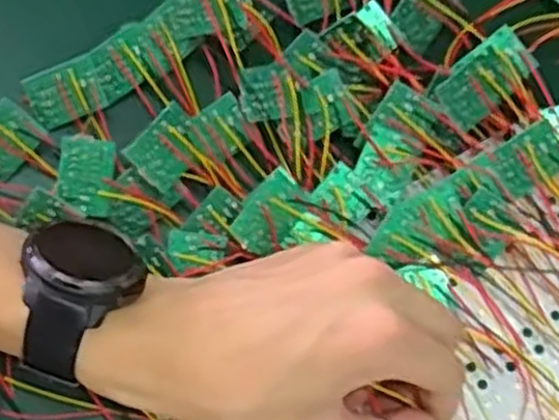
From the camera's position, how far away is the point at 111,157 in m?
0.371

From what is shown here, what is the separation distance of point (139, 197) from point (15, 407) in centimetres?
11.0

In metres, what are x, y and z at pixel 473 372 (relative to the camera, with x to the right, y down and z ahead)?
(0.087, 0.075, 0.388)

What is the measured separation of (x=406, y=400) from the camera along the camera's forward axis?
0.355 m

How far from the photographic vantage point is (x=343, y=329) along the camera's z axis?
29.9 centimetres

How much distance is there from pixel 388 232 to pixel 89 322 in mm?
151

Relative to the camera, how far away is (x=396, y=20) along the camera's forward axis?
0.418 metres

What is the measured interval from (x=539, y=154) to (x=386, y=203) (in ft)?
0.243

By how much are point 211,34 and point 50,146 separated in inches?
3.70

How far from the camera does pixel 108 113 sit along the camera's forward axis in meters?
0.395

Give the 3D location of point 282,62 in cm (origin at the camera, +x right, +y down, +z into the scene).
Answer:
(0.0, -6.9, 39.2)

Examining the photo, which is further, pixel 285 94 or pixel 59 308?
pixel 285 94

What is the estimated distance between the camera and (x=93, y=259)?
321mm

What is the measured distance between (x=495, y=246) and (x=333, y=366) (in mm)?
122

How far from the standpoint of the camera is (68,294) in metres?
0.288

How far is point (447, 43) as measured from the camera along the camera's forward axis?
0.434 meters

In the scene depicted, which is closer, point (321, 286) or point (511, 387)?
point (321, 286)

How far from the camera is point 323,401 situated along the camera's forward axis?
1.017 ft

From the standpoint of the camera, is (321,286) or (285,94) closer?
(321,286)

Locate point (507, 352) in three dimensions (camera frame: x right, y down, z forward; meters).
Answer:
(0.102, 0.066, 0.393)
